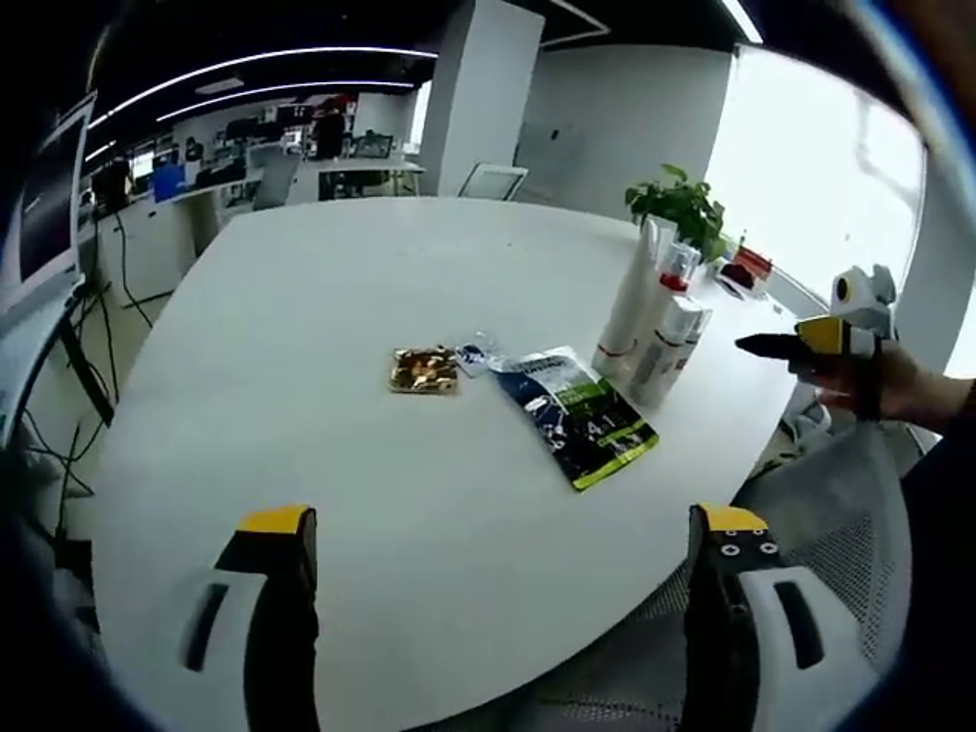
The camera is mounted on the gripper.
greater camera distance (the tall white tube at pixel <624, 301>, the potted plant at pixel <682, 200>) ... potted plant
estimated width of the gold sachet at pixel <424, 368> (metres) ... 0.067
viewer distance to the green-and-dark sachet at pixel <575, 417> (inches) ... 11.7
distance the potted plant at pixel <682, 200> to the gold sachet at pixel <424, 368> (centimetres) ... 97.5
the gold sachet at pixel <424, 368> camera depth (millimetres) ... 318
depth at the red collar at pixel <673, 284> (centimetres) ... 30.5
